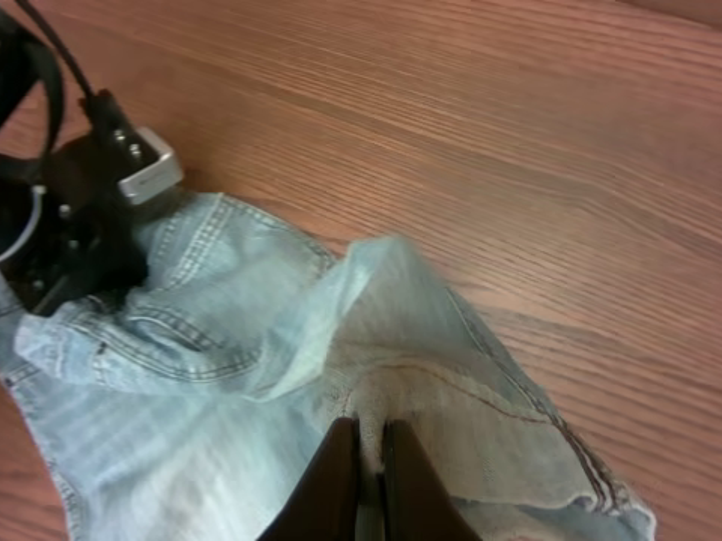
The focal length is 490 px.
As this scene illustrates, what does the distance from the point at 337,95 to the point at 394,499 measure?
392mm

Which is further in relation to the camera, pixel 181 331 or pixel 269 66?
pixel 269 66

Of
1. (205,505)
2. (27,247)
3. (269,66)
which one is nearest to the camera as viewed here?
(27,247)

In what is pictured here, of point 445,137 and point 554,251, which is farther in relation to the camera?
point 445,137

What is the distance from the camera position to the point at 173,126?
43.4 centimetres

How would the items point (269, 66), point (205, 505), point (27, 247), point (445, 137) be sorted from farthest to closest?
point (269, 66) > point (445, 137) > point (205, 505) > point (27, 247)

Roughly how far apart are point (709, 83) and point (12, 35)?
0.45 m

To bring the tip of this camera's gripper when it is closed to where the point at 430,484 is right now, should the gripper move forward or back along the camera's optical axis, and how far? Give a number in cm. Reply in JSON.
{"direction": "back", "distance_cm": 2.9}

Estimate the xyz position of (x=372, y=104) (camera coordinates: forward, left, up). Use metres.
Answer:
(0.404, -0.010, 0.138)

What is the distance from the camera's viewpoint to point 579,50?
38.1cm

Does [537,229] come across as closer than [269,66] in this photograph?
Yes

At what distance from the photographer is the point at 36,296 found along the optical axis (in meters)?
0.30

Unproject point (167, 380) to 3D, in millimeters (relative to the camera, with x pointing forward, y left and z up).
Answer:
(353, 139, -80)

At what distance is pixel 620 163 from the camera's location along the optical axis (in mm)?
361

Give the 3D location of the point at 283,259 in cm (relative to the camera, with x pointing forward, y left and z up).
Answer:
(38.5, 6.0, 0.9)

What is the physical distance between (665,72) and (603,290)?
0.18 meters

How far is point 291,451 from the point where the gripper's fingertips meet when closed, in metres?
0.27

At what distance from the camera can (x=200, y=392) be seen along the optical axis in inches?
14.30

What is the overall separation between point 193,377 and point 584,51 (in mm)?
391

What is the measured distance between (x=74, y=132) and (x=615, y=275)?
1.569 ft

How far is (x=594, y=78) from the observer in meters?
0.38

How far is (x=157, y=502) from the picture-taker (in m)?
0.36

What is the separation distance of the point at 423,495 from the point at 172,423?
1.151 ft

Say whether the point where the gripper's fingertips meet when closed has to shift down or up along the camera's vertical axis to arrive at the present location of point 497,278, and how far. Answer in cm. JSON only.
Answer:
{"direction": "up", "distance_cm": 2.8}

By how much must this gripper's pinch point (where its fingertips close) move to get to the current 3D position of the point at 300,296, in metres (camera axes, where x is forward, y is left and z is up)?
(0.280, 0.048, 0.014)

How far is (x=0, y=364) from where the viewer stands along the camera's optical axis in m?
0.40

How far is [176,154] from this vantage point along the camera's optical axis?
429 millimetres
